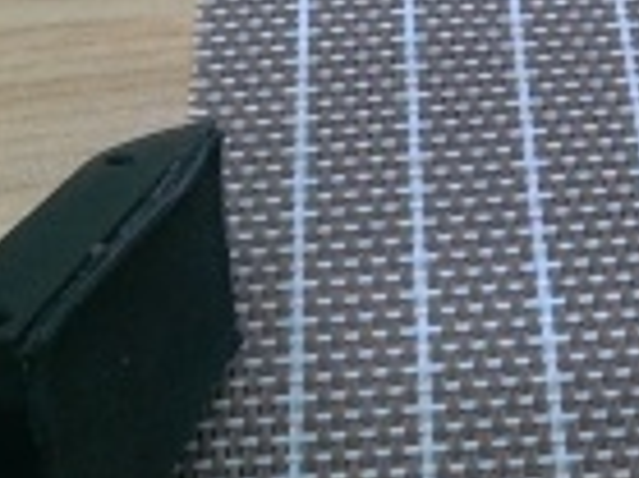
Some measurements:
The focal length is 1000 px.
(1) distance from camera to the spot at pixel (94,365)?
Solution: Roughly 7.2 cm.
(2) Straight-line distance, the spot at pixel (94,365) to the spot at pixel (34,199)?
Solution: Around 5.0 cm.
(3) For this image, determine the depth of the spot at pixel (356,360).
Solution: 10.4 cm, roughly.
